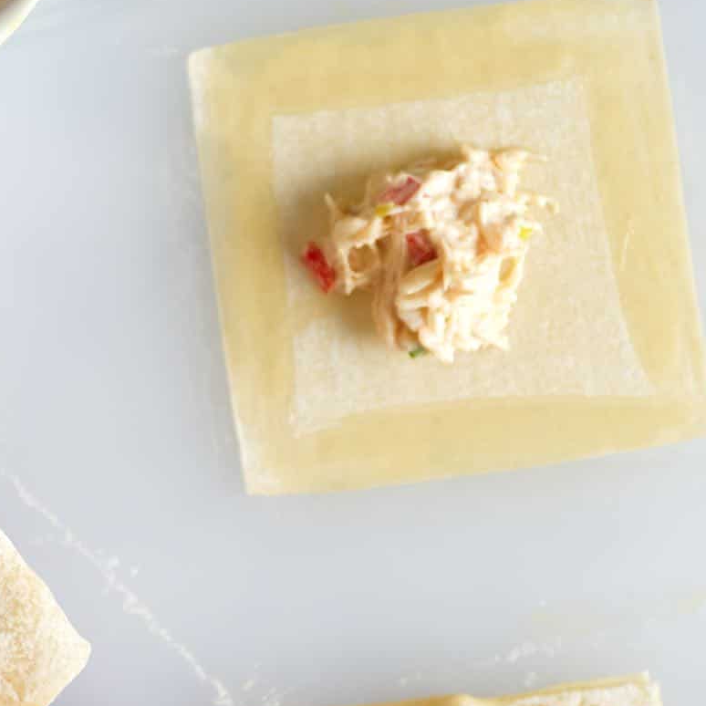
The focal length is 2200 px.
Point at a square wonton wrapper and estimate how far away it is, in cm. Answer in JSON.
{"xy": [575, 267], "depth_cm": 41.4}
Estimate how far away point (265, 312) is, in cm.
41.8
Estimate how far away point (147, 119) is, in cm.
42.5
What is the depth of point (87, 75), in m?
0.425
